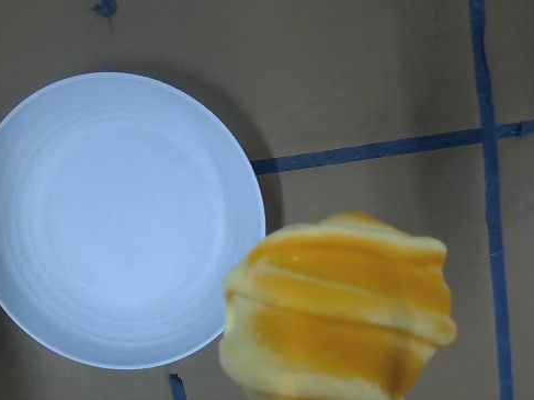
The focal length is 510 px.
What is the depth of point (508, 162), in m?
0.355
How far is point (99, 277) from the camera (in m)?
0.370
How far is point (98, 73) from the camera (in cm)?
32.5
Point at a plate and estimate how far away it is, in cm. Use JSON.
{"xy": [116, 208], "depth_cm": 36.1}
